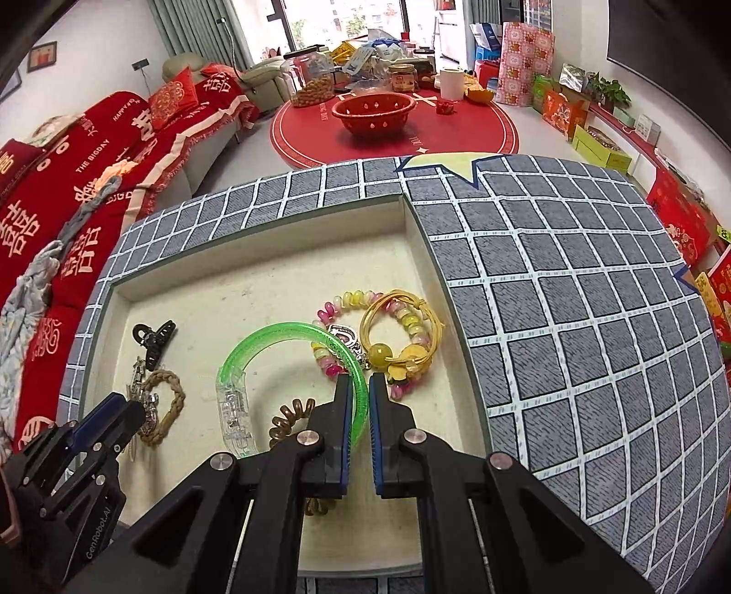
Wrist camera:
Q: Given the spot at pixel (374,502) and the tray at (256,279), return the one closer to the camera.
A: The spot at pixel (374,502).
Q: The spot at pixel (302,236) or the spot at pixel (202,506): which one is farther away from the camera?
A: The spot at pixel (302,236).
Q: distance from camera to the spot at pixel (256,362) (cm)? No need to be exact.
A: About 17 centimeters.
